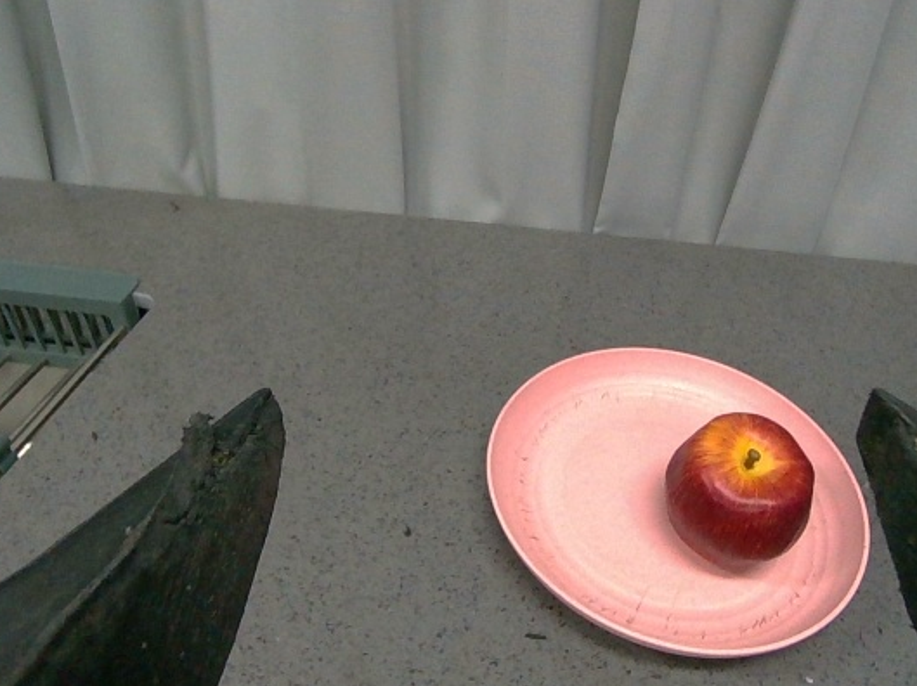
Question: Quick check: the apple wider than 4.5 inches?
A: Yes B: No
Answer: B

Question: Please compute the straight-line distance between the grey-green rack seen at (32, 310) and the apple seen at (739, 489).
A: 39.5 inches B: 24.0 inches C: 65.0 inches
Answer: B

Question: Which lies at the greater depth: the grey-green rack or the apple?
A: the grey-green rack B: the apple
Answer: A

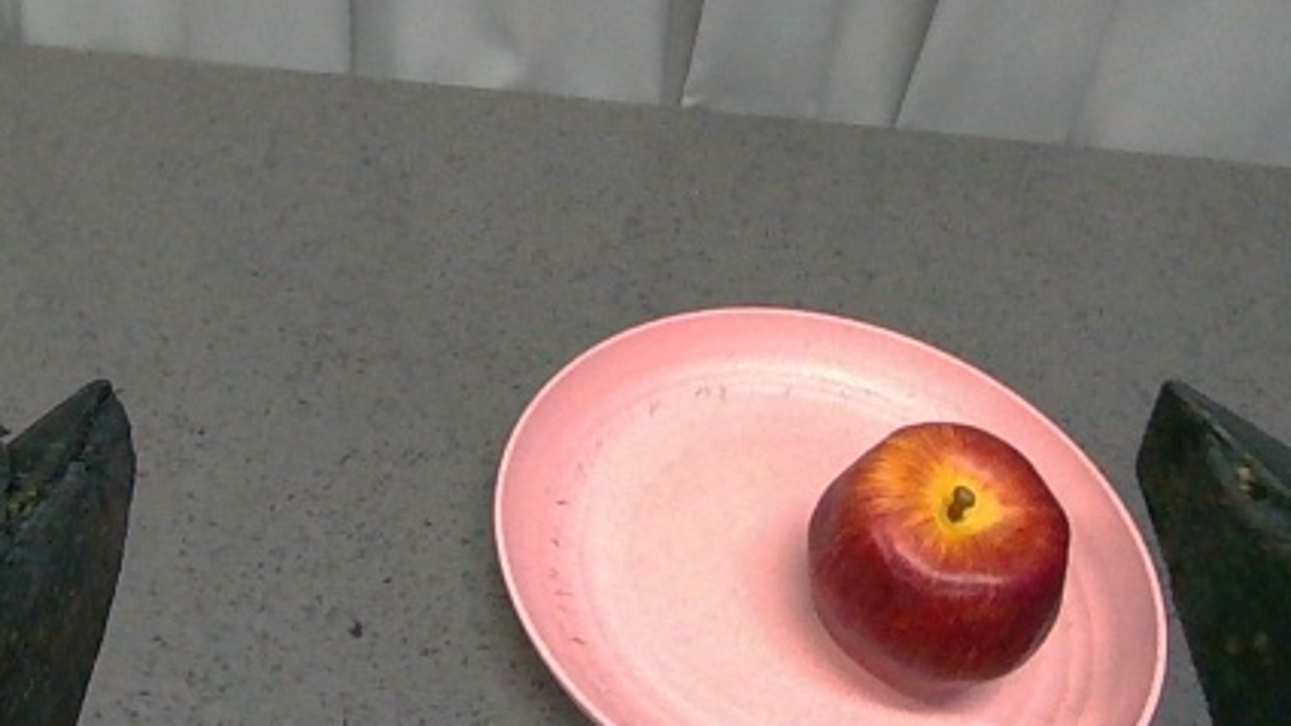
Question: Please compute the straight-line distance between the plate seen at (666, 517) and the apple seen at (940, 557).
A: 4.6 inches B: 1.3 inches C: 2.4 inches D: 8.8 inches
Answer: A

Question: Which lies at the greater depth: the plate or the apple?
A: the apple B: the plate
Answer: B

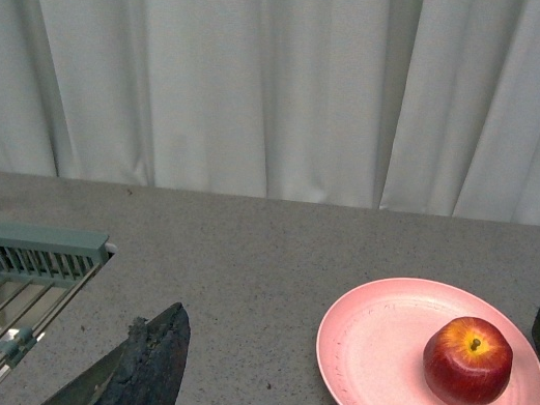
Question: Please compute the straight-line distance between the metal rack seen at (39, 260) and the apple seen at (469, 360).
A: 24.7 inches B: 50.0 inches C: 101.0 inches D: 204.1 inches
Answer: A

Question: Which lies at the greater depth: the metal rack or the apple?
A: the apple B: the metal rack
Answer: B

